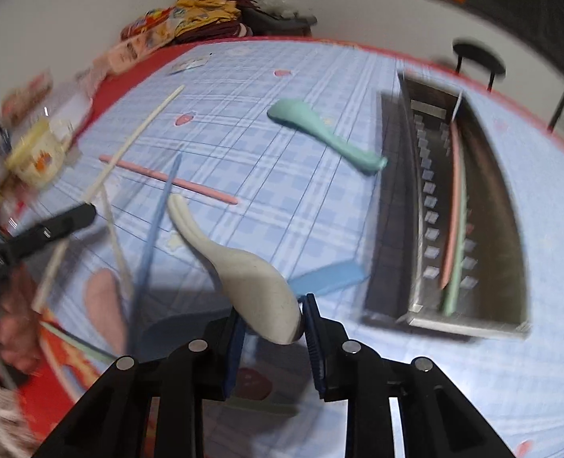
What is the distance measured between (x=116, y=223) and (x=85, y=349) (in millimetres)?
120

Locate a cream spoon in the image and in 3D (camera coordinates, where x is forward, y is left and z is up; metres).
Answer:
(243, 267), at (0.115, 0.018, -0.019)

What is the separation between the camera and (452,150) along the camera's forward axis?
0.668 ft

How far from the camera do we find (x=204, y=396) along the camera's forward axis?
0.202ft

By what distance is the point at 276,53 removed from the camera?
369mm

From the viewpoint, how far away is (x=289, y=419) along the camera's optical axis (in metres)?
0.109

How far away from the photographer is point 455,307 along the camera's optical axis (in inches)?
5.19

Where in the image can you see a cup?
(36, 160)

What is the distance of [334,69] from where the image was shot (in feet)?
1.029

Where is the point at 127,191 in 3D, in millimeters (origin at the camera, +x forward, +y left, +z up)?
(212, 156, 40)

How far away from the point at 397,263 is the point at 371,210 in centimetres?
4.6

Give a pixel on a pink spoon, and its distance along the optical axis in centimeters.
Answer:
(104,303), 13.4 centimeters

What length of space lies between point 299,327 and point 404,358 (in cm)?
7.9

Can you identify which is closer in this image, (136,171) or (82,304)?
(82,304)

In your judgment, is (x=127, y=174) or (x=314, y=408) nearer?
(x=314, y=408)

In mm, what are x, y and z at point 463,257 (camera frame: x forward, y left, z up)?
(149, -140, -20)

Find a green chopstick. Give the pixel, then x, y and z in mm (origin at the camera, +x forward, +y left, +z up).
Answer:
(460, 252), at (147, -133, -16)

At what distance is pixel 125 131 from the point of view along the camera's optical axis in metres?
0.278

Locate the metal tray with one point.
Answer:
[491,238]

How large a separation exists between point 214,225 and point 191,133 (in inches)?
5.29

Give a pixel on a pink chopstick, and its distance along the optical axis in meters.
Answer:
(454,196), 0.173 meters

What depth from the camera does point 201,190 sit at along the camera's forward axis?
0.197 m

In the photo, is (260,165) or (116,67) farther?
(116,67)
